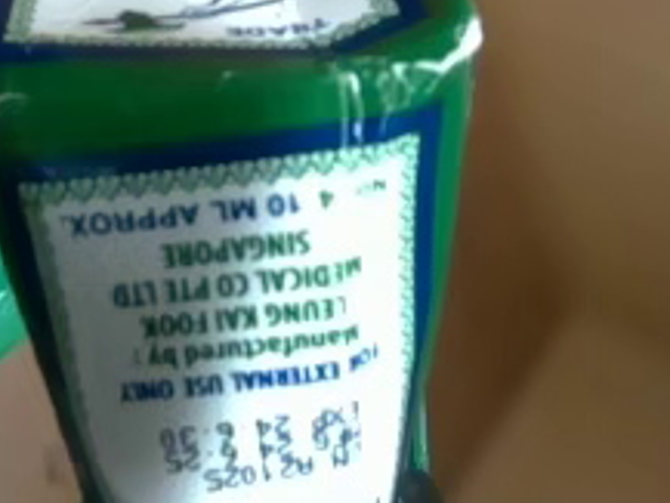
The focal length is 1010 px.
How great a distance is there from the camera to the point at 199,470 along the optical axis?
6.3cm

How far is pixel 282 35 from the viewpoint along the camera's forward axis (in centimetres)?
5.9

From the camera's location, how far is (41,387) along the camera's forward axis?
51.3 cm

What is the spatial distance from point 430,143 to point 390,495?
2.4 cm

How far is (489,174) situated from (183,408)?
76.3 cm

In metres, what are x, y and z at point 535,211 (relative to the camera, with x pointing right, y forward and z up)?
(0.176, 0.902, 0.037)

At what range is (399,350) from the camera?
0.064 metres

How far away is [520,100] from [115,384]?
0.775 metres

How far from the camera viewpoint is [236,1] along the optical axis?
6.4cm

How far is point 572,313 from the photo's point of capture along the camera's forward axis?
105.9cm

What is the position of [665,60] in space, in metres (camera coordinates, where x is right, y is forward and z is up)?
(0.221, 0.683, 0.130)

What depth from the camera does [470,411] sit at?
947 millimetres

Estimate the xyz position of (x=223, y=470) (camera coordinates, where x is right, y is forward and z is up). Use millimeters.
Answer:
(-7, 63, -14)

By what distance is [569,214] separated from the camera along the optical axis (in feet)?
3.083

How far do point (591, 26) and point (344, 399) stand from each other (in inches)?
26.90

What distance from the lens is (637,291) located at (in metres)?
0.978
